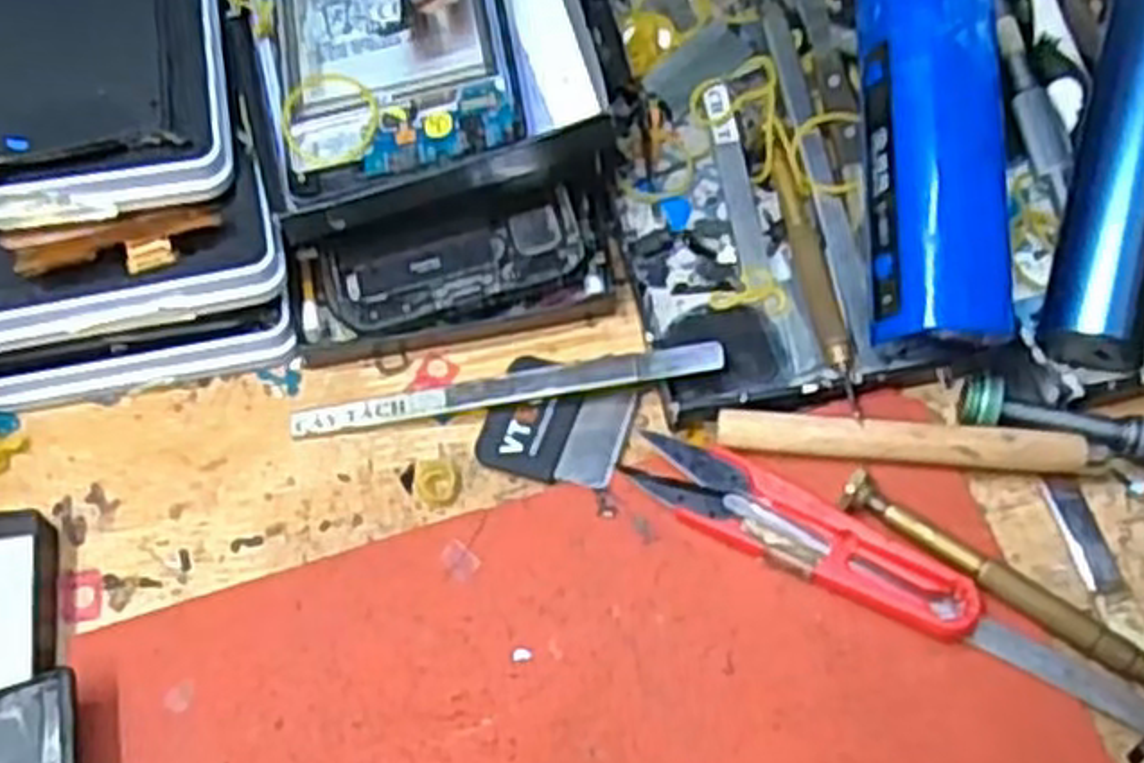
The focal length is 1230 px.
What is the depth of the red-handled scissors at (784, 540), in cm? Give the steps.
Edges: (633, 464), (976, 629)
Actual size parallel to the image plane ≈ 10.4 cm
Apparent size = √((976 - 633)² + (629 - 464)²) = 381 px
Depth = focal length × actual size / apparent size = 1230 × 10.4 / 381 = 33.6 cm
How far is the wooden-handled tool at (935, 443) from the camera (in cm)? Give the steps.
Edges: (713, 428), (1108, 460)
Actual size parallel to the image plane ≈ 11.2 cm
Apparent size = √((1108 - 713)² + (460 - 428)²) = 396 px
Depth = focal length × actual size / apparent size = 1230 × 11.2 / 396 = 34.8 cm
